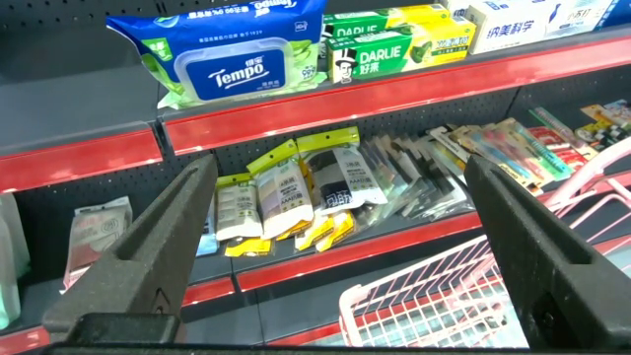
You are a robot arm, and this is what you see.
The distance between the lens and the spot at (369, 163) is 736 millimetres.
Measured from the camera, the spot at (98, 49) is 460 millimetres away.
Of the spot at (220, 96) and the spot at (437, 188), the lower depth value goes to the spot at (220, 96).
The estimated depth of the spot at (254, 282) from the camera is 674 millimetres.
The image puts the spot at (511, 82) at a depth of 418 millimetres.
